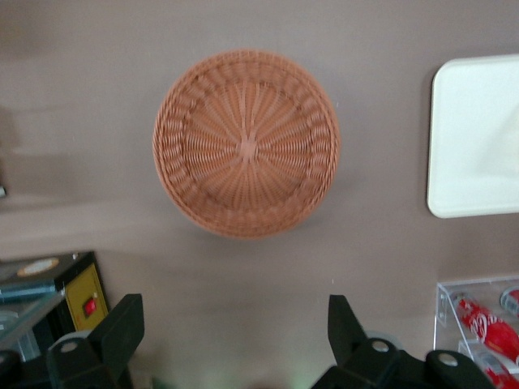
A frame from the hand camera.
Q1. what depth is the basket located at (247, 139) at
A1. 0.532 m.

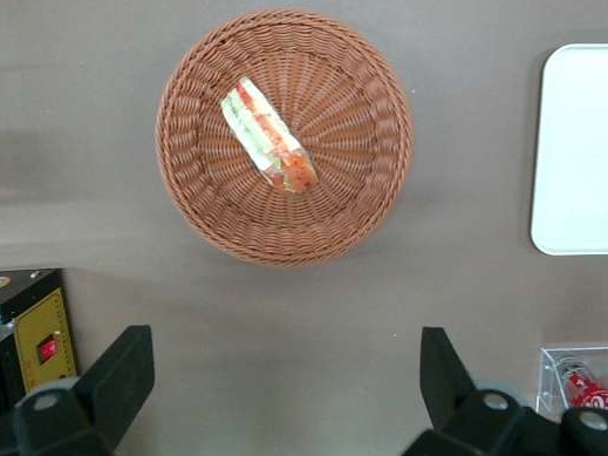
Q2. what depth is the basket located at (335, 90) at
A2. 0.551 m.

